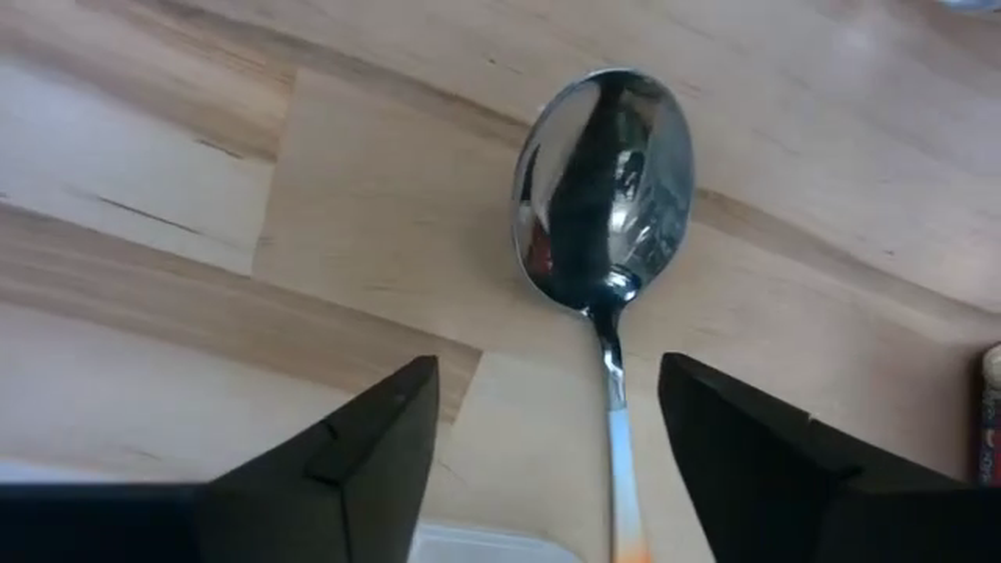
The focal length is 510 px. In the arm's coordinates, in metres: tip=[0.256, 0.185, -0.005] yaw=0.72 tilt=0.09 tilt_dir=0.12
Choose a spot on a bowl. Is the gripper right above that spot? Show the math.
Bowl: pixel (604, 186)
Where the gripper would land: (546, 354)
Gap right in the picture ≈ 0.008 m
Gap up in the picture ≈ 0.041 m
Picture right, in the arm's axes = (cos(yaw), sin(yaw)) = (cos(0.72), sin(0.72)) = (0.752, 0.659)
Picture up, in the arm's axes = (-sin(yaw), cos(yaw)) = (-0.659, 0.752)
Move = gap right × picture right + gap up × picture up = 0.008 × (0.752, 0.659) + 0.041 × (-0.659, 0.752) = (-0.021, 0.036) m
Goal = tip + move = (0.256, 0.185) + (-0.021, 0.036) = (0.235, 0.221) m
Distance to move = √((-0.021)² + 0.036²) = 0.042 m
Lined up (within 0.02 m)? 0.042 ≥ 0.02, so no
